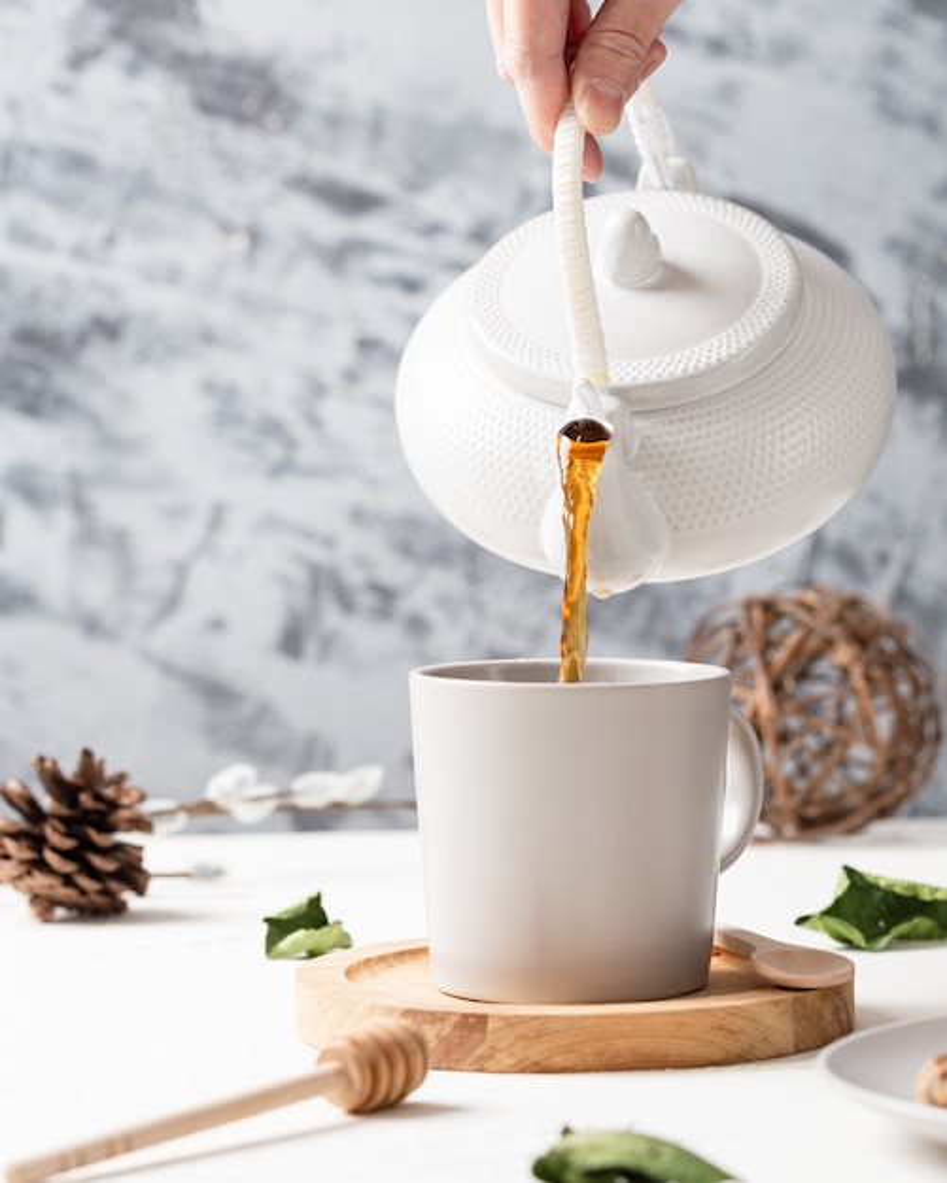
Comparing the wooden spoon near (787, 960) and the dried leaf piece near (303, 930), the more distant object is the dried leaf piece.
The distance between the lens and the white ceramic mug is 72 centimeters.
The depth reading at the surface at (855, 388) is 83 centimeters.
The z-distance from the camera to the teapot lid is 81 centimeters.
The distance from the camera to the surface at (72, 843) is 97 centimeters.
